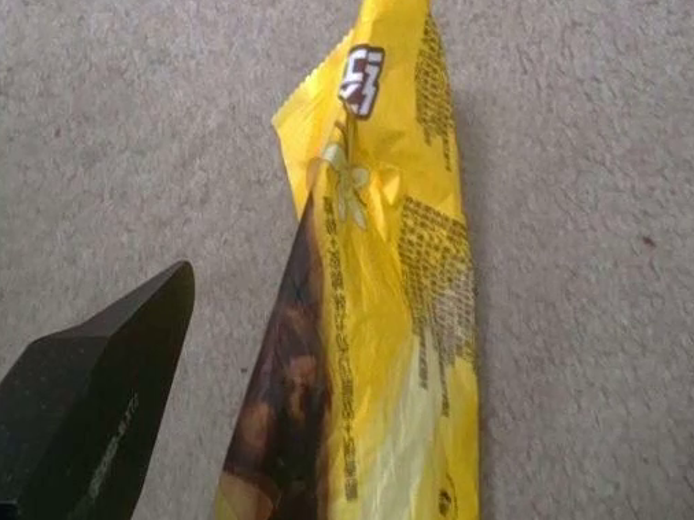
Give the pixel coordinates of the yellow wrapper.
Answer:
[368,379]

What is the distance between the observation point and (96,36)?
22.9 cm

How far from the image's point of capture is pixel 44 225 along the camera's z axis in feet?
0.69

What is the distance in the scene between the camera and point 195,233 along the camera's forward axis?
200 millimetres

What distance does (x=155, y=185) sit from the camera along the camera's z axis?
206mm

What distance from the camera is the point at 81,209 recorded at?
0.21m

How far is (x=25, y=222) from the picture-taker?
21.2 cm

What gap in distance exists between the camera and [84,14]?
0.23 m

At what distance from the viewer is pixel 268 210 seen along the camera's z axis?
0.20m
